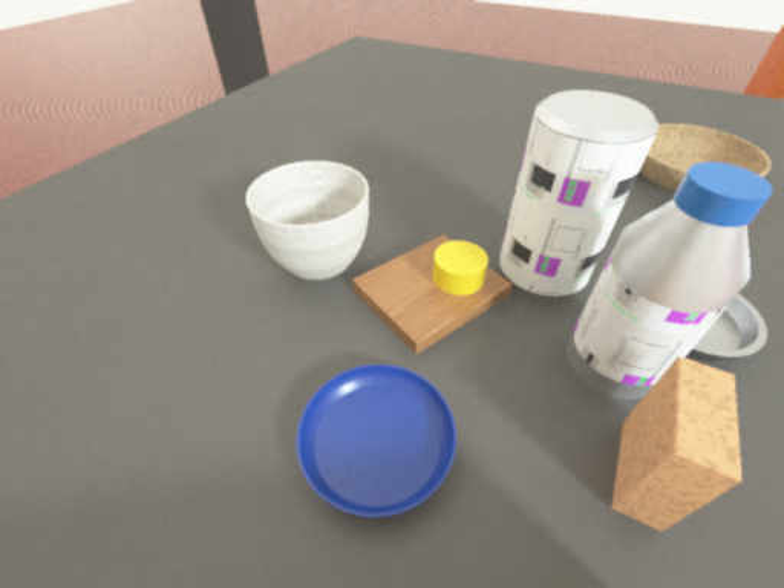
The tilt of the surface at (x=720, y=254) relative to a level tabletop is 59 deg.
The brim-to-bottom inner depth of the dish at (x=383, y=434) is 0.011 metres.
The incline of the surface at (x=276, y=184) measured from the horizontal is 88 deg.
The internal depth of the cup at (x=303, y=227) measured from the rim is 0.058 metres.
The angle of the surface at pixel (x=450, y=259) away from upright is 90 deg.
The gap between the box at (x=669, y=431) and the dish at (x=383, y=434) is 0.078 metres.
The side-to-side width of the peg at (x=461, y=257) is 0.036 metres.
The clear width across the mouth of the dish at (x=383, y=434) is 0.079 metres.
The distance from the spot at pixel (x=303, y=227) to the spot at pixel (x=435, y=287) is 0.099 metres.
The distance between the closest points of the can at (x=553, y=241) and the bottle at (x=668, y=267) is 0.027 metres.
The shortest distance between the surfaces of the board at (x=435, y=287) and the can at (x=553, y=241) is 0.008 metres.
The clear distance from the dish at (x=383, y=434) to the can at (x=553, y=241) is 0.112 metres.
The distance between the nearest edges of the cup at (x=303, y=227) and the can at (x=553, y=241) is 0.100 metres.
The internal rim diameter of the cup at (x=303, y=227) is 0.081 metres.
